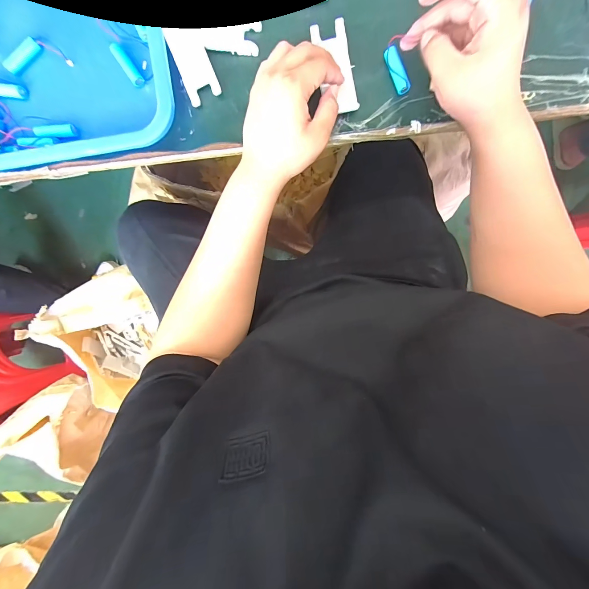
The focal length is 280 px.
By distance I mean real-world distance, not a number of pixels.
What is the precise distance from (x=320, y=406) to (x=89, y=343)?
700 millimetres

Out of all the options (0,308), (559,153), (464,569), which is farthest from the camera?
(559,153)

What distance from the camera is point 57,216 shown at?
41.49 inches

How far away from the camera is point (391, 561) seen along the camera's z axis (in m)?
0.143

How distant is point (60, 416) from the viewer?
2.364 ft

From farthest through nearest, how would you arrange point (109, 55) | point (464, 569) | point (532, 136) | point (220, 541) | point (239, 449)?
point (109, 55), point (532, 136), point (239, 449), point (220, 541), point (464, 569)

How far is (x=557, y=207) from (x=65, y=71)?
23.80 inches

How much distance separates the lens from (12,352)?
114.5 cm

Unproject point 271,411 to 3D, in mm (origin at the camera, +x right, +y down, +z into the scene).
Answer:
(-19, 96, 227)

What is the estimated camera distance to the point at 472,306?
263 millimetres

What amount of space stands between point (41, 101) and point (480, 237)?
580 millimetres

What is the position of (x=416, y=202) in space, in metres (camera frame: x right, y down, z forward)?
(0.214, -0.160, 0.485)

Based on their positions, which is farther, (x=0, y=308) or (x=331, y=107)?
(x=0, y=308)

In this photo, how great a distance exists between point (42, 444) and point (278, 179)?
2.988ft

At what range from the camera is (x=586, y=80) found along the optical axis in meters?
0.309

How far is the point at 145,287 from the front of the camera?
1.664 feet

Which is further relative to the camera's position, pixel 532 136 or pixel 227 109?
pixel 227 109

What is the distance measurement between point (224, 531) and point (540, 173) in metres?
0.428

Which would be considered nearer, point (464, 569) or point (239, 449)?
point (464, 569)

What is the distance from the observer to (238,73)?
1.118ft

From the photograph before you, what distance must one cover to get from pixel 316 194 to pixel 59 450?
0.927 meters

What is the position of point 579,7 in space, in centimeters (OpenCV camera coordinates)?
(31.7, -31.9, 30.8)

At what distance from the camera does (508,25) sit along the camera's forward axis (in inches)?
9.39
